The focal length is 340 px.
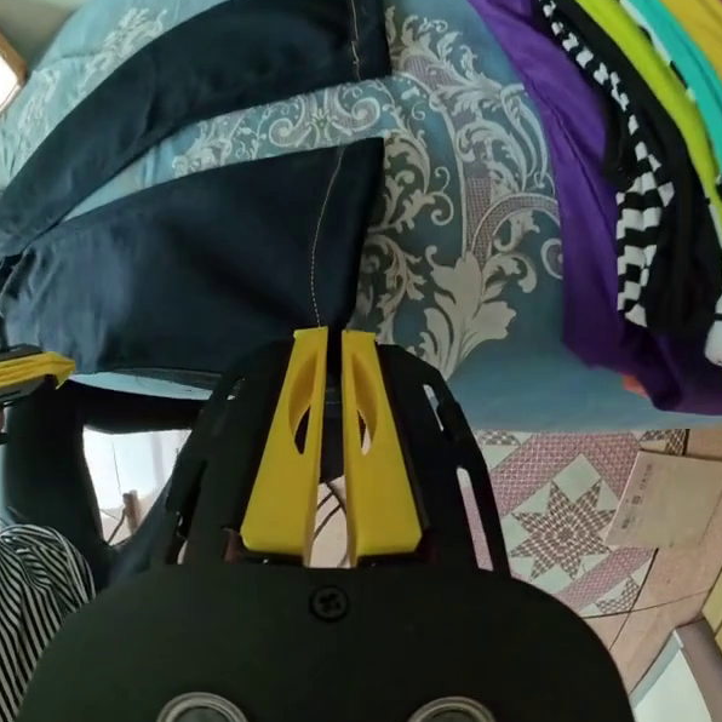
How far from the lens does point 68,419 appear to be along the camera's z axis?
463mm

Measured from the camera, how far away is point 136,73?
0.29m

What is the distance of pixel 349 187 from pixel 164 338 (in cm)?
21.7

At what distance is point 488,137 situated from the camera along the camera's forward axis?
0.22 meters

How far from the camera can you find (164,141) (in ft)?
0.97

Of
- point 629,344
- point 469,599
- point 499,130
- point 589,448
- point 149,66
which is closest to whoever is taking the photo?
point 469,599

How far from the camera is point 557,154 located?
179 millimetres

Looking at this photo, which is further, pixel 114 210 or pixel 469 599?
pixel 114 210

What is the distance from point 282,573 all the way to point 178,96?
45.4cm

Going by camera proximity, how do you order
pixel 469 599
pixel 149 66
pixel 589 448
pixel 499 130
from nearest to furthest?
pixel 469 599 < pixel 499 130 < pixel 149 66 < pixel 589 448

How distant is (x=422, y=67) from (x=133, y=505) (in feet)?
4.84

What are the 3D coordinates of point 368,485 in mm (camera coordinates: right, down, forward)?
(2, 27, 72)

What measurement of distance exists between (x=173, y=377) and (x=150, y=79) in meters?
0.39

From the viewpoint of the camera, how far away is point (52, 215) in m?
0.36

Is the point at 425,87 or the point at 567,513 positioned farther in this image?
the point at 567,513

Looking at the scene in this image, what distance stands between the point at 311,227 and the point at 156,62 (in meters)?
0.36

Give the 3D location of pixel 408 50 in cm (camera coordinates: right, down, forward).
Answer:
(4.8, -26.9, 22.1)

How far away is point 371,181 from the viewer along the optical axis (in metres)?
0.23

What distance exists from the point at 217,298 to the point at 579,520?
0.90 metres

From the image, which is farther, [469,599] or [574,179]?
[574,179]

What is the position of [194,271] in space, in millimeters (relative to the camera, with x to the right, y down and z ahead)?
(-150, -80, 277)

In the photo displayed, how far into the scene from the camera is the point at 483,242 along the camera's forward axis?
0.22 metres

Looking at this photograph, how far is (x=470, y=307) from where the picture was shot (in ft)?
0.75
